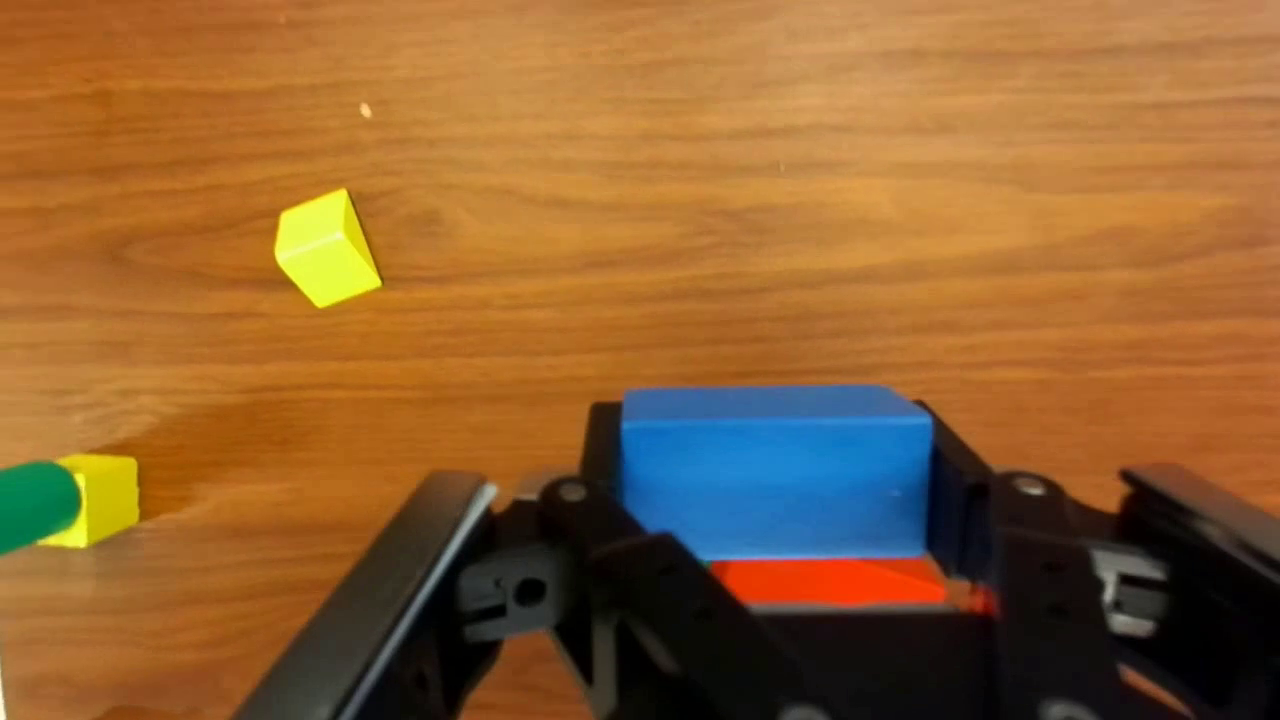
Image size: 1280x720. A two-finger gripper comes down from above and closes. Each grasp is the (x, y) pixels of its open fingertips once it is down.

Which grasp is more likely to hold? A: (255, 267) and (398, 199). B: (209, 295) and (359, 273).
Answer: A

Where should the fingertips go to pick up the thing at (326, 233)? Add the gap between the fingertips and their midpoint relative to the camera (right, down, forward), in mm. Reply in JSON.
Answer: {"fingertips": [[272, 267], [389, 225]], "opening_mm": 53, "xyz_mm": [-128, -48, 302]}

